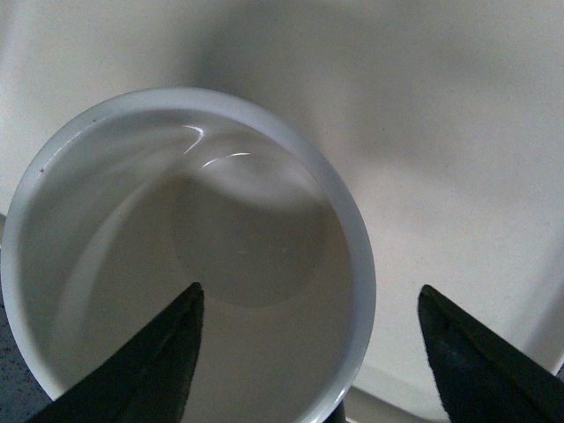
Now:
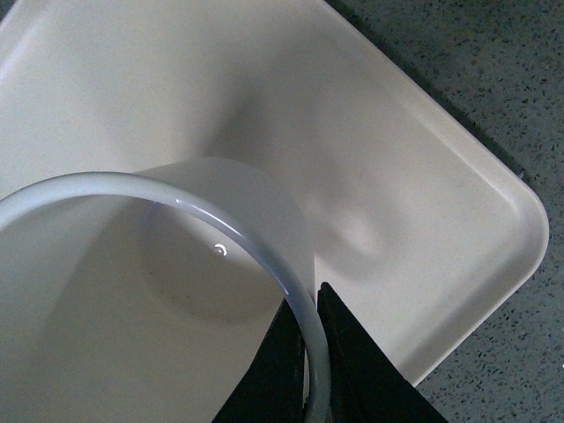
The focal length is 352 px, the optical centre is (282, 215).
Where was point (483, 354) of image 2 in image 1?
out of view
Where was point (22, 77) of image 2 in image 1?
[21, 85]
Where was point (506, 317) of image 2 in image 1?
out of view
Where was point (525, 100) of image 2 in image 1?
out of view
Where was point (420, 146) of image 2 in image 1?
out of view
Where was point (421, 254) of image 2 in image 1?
[546, 118]
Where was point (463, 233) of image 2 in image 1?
out of view
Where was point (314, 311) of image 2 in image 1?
on the gripper
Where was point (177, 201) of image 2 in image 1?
moved
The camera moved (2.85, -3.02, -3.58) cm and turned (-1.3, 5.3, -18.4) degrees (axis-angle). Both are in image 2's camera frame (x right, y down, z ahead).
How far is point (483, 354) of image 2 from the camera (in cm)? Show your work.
Match in image 1: out of view, so can't triangulate
Depth ≈ 19.3 cm
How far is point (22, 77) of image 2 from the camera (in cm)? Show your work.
Match in image 1: (21, 85)
Lens distortion: small
Without the rotation = (21, 85) rotated by (1.3, -5.3, 18.4) degrees = (26, -22)
Parallax in y = -22 - 77 = -99 px
Pixels from centre = -22 - 215 = -237 px
Depth = (focal length × move down - pixels from centre × move ahead) / parallax = (352 × (-3.02) - (-237) × (-3.58)) / (-99) = (-1063.04 - 848.46) / (-99) = -1911.5 / (-99) = 19.3 cm
